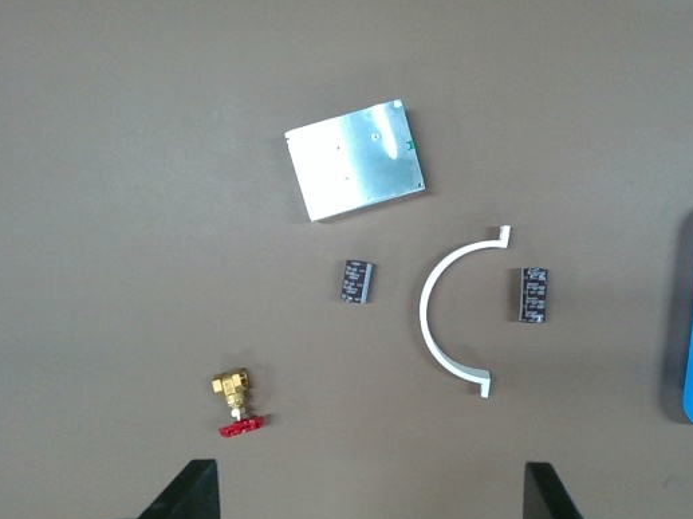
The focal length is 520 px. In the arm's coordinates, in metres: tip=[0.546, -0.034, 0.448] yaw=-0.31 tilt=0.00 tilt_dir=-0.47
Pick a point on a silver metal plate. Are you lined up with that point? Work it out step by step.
Silver metal plate: pixel (355, 161)
Spot straight below the gripper: (393, 312)
Error right in the picture: about -0.038 m
Error up in the picture: about 0.170 m
Picture right, in the arm's axes = (cos(yaw), sin(yaw)) = (cos(-0.31), sin(-0.31)) = (0.952, -0.305)
Picture up, in the arm's axes = (-sin(yaw), cos(yaw)) = (0.305, 0.952)
Move = error right * picture right + error up * picture up = -0.038 * (0.952, -0.305) + 0.170 * (0.305, 0.952) = (0.016, 0.173) m
New position = tip + move = (0.546, -0.034) + (0.016, 0.173) = (0.562, 0.139) m
Distance to move = sqrt(0.016^2 + 0.173^2) = 0.174 m
Lined up (within 0.02 m)? 0.174 >= 0.02, so no
